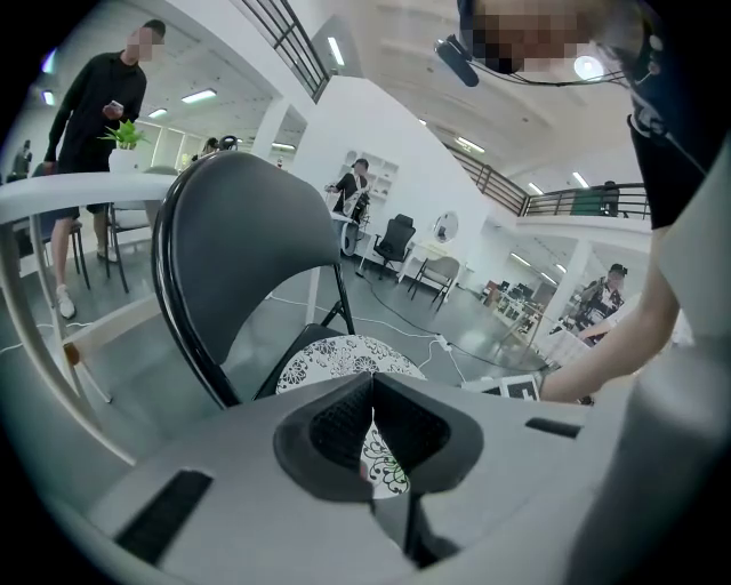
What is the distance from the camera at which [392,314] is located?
5.914 feet

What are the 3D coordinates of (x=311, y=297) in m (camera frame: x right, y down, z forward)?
(-0.343, 0.042, 1.009)

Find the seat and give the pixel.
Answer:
[299,350]

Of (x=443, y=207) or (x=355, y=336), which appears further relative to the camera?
(x=443, y=207)

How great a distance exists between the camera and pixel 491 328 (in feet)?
9.09

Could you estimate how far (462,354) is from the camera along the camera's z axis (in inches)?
64.11

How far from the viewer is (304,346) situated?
440 mm

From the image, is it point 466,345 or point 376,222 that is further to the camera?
point 376,222

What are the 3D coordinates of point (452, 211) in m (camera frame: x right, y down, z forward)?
(1.496, -1.398, 2.731)

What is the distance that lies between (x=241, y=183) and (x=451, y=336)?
7.119 ft

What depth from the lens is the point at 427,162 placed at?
2451mm

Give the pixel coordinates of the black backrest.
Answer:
(247, 250)

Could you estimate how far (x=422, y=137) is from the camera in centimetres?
229.6

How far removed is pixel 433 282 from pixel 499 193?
11.231ft

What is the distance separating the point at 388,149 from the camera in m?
2.40

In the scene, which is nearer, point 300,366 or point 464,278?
point 300,366

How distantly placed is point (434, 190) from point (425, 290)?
1779 millimetres

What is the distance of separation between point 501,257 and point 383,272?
15.854 feet

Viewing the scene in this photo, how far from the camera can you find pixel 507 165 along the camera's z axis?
4.65 m
